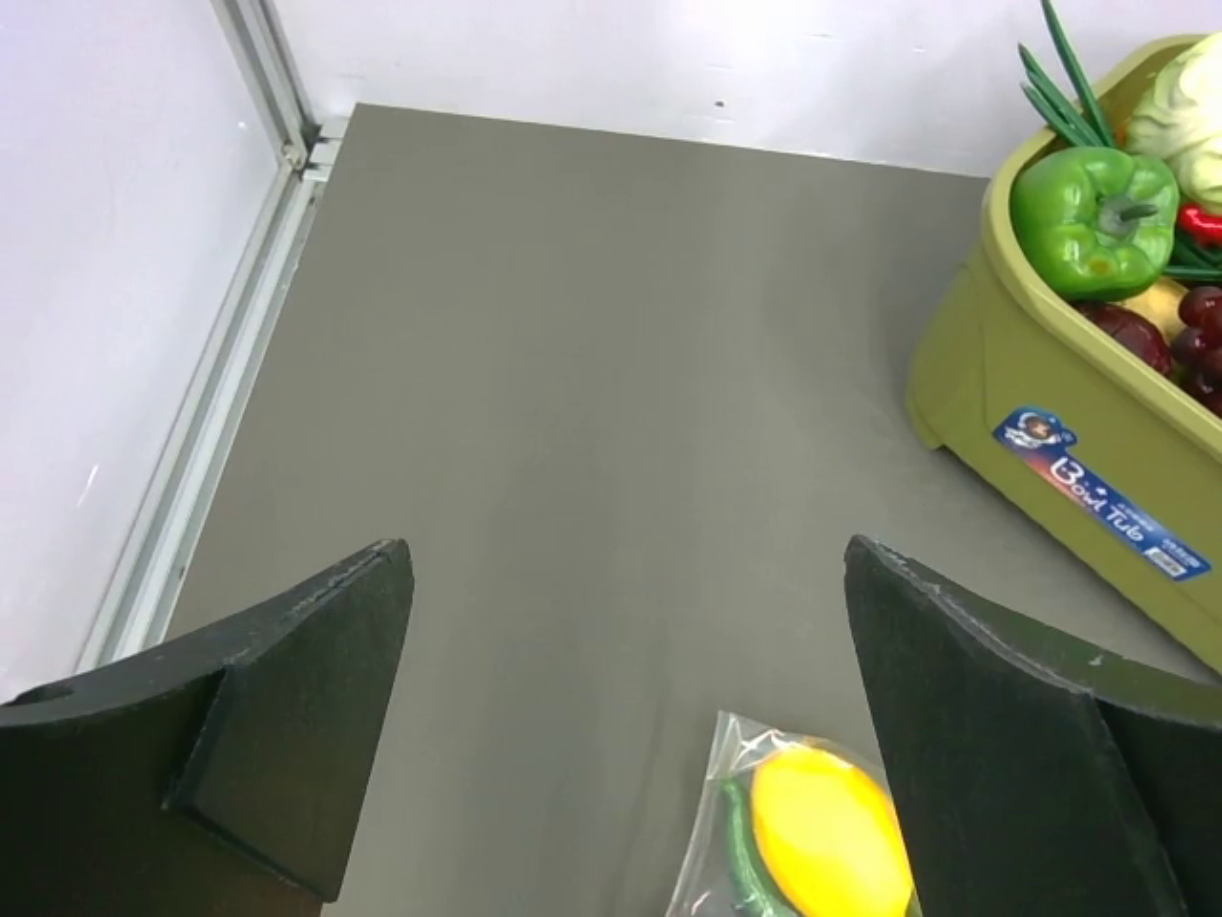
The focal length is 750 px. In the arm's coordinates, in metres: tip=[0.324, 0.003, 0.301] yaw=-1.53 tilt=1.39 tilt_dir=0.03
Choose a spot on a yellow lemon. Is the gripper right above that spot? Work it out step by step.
Yellow lemon: pixel (825, 826)
Going straight down, the gripper lands at: (588, 757)
Error right in the picture ≈ 0.107 m
Error up in the picture ≈ -0.035 m
Picture right, in the arm's axes = (cos(yaw), sin(yaw)) = (cos(-1.53), sin(-1.53)) = (0.041, -0.999)
Picture up, in the arm's axes = (-sin(yaw), cos(yaw)) = (0.999, 0.041)
Move = error right · picture right + error up · picture up = 0.107 · (0.041, -0.999) + (-0.035) · (0.999, 0.041) = (-0.031, -0.108) m
Target = tip + move = (0.324, 0.003) + (-0.031, -0.108) = (0.293, -0.105) m
Length of the move = √((-0.031)² + (-0.108)²) = 0.112 m
Lined up (within 0.02 m)? 0.112 ≥ 0.02, so no
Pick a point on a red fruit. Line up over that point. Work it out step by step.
Red fruit: pixel (1121, 325)
Going straight down, the gripper lands at: (588, 757)
Error right in the picture ≈ 0.248 m
Error up in the picture ≈ 0.177 m
Picture right, in the arm's axes = (cos(yaw), sin(yaw)) = (cos(-1.53), sin(-1.53)) = (0.041, -0.999)
Picture up, in the arm's axes = (-sin(yaw), cos(yaw)) = (0.999, 0.041)
Move = error right · picture right + error up · picture up = 0.248 · (0.041, -0.999) + 0.177 · (0.999, 0.041) = (0.187, -0.240) m
Target = tip + move = (0.324, 0.003) + (0.187, -0.240) = (0.511, -0.237) m
Length of the move = √(0.187² + (-0.240)²) = 0.304 m
Lined up to begin with (within 0.02 m)? 0.304 ≥ 0.02, so no
